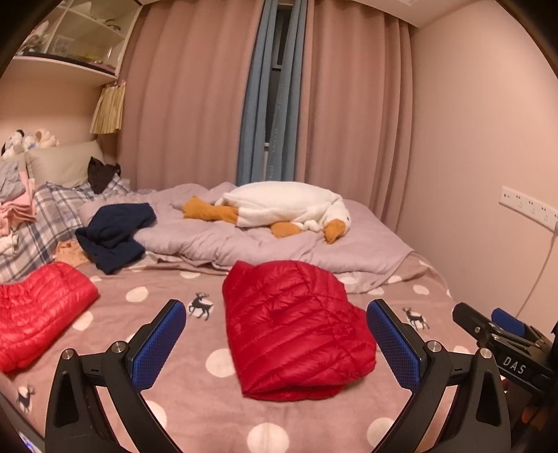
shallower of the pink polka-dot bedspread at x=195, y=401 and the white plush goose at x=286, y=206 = pink polka-dot bedspread
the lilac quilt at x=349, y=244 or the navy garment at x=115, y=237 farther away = lilac quilt
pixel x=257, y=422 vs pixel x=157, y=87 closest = pixel x=257, y=422
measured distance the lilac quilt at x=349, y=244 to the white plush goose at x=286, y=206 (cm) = 30.3
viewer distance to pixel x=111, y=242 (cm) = 61.7
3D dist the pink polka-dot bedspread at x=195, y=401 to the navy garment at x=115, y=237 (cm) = 64.9
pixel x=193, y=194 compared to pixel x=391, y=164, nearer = pixel x=193, y=194
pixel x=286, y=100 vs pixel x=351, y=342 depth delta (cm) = 89.2
